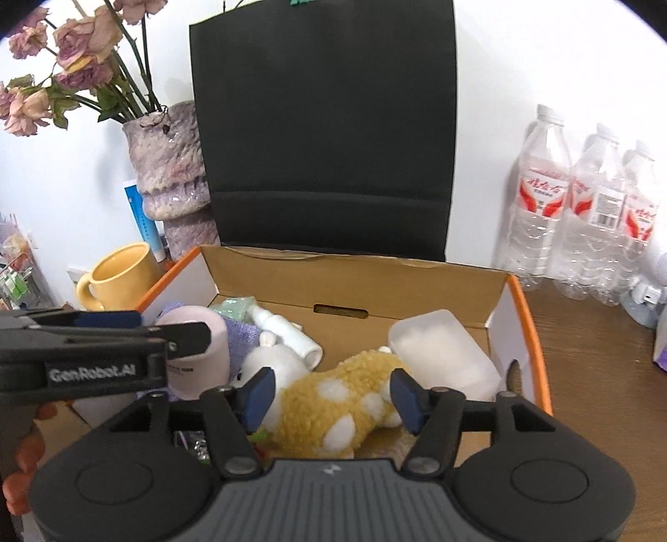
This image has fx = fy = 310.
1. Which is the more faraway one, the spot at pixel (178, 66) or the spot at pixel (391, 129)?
the spot at pixel (178, 66)
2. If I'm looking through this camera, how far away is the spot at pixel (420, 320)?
about 10.0 in
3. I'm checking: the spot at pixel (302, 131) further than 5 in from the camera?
yes
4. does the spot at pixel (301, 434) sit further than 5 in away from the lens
yes
